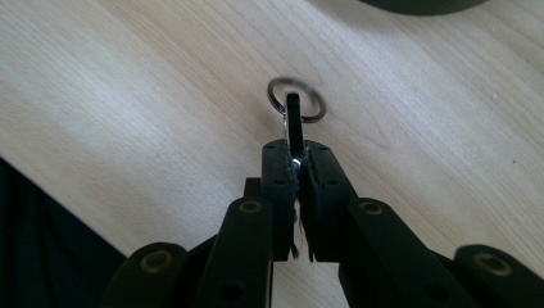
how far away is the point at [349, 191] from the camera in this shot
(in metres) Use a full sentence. The point at [349, 191] has a depth from the camera of 0.078 m.
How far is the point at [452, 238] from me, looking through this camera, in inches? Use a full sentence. The point at [452, 238] is at a depth of 5.9 in.
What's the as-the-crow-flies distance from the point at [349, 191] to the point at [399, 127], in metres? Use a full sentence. The Euclidean distance from the point at [349, 191] to the point at [399, 127] measures 0.084 m.
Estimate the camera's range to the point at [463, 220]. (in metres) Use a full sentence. The estimated depth of the point at [463, 220] from the camera is 0.149 m.
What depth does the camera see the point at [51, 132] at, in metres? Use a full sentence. Looking through the camera, the point at [51, 132] is about 0.140 m away.
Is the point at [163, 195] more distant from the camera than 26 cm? No
